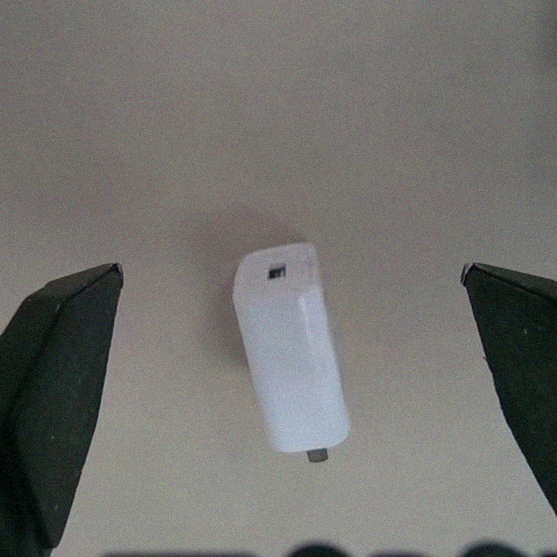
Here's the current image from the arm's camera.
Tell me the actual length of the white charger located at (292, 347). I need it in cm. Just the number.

5.7

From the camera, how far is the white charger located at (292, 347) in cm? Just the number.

13.1

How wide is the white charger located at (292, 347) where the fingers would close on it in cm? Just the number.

2.3

